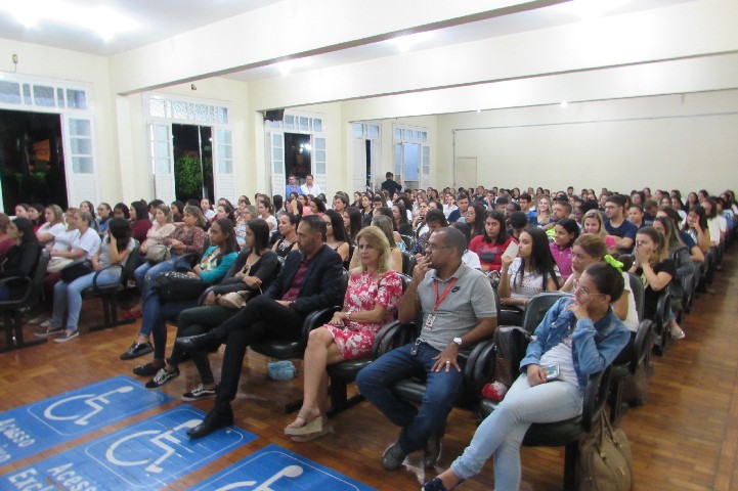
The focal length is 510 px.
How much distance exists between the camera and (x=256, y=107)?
1039cm

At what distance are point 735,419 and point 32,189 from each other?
898 cm

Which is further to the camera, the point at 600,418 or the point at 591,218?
the point at 591,218

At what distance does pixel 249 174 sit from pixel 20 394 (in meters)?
7.59

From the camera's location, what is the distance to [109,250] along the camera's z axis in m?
5.15

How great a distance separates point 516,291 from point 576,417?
1310 millimetres

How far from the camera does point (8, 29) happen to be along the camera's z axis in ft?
22.1

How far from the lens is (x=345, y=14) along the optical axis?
5094 mm

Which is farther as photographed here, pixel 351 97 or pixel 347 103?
pixel 347 103

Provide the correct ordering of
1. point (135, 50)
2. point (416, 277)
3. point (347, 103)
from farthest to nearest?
point (347, 103), point (135, 50), point (416, 277)

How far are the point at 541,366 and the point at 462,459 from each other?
1.78ft

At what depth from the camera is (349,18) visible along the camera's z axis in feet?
16.6

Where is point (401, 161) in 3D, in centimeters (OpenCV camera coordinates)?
(99, -255, 1537)

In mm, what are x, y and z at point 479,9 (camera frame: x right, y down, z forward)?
(906, -1933, 4168)

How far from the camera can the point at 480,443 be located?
213cm

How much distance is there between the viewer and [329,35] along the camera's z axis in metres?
5.26

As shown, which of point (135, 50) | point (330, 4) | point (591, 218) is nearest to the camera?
point (591, 218)

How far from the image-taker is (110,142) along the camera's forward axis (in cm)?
845

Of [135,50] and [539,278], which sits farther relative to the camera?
[135,50]

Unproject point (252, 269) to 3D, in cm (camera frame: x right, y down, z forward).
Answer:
(-84, 17, 368)

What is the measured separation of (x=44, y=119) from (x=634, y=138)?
13.1m

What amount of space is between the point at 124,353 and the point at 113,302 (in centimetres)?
99

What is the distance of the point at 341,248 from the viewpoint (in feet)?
13.9
